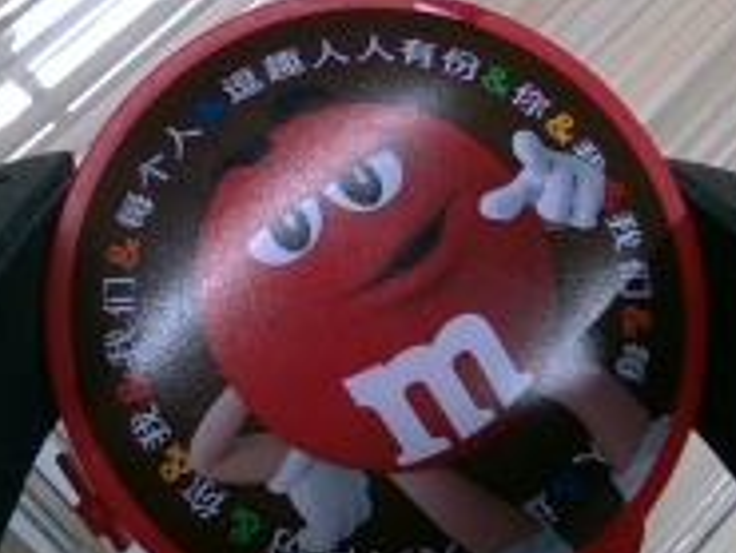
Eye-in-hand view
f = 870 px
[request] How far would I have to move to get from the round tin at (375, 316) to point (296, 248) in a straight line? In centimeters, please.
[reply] Close to 1.0 centimetres.
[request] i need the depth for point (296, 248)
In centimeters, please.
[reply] 8.1 centimetres or so.
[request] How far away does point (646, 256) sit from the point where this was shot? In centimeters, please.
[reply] 8.5 centimetres.
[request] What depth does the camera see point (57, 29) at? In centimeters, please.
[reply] The camera is 19.3 centimetres from point (57, 29).
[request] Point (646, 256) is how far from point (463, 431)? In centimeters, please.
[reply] 2.4 centimetres
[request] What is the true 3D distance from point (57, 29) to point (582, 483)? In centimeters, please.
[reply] ~16.3 centimetres
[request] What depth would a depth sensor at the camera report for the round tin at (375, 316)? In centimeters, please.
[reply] Depth: 8.1 centimetres.
